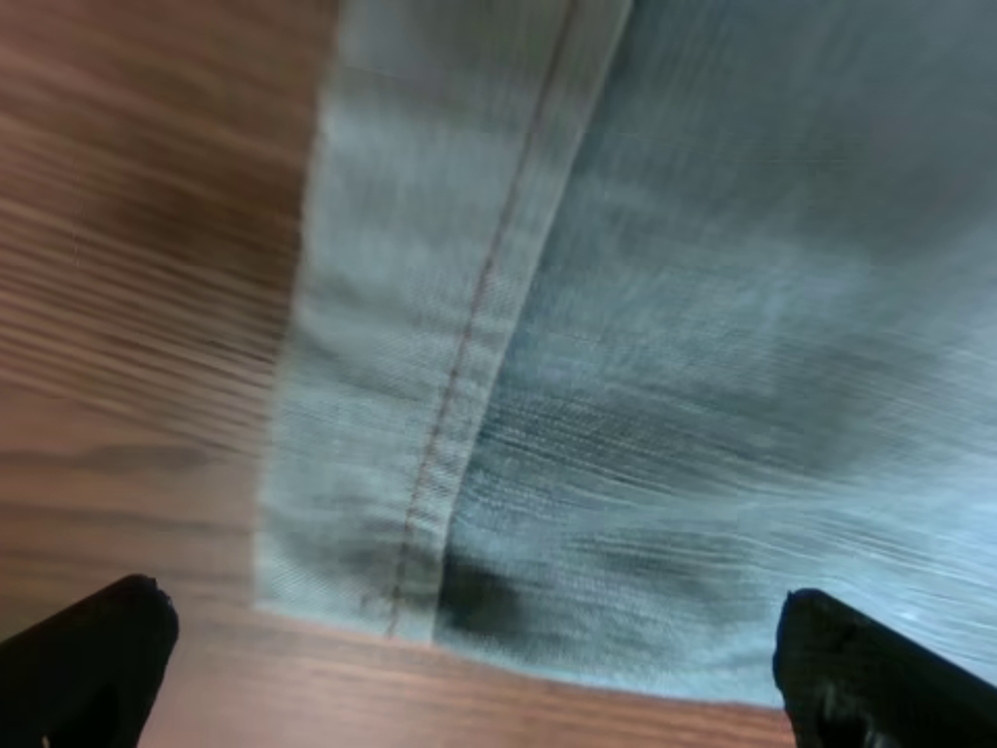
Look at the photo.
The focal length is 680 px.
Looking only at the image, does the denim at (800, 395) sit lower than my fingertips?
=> No.
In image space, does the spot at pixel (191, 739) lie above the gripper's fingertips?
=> No.
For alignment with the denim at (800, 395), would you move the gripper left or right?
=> Right!
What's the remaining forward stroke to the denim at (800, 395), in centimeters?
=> It's 3.1 cm.
